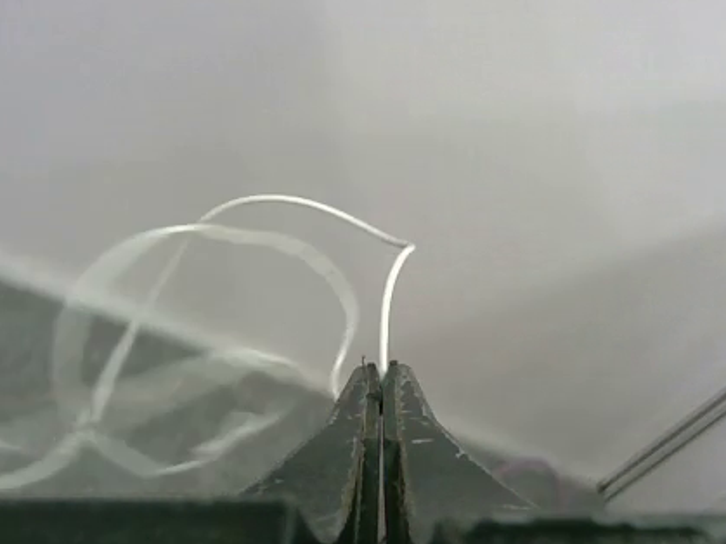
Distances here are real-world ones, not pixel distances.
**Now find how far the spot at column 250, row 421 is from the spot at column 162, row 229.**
26.2 centimetres

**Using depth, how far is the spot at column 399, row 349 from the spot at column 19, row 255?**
50.1 centimetres

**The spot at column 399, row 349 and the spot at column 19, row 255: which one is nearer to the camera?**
The spot at column 19, row 255

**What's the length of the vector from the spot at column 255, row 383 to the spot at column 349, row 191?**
29.4 centimetres

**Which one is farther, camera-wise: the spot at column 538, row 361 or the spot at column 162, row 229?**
The spot at column 538, row 361

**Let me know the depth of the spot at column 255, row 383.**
90.8 centimetres

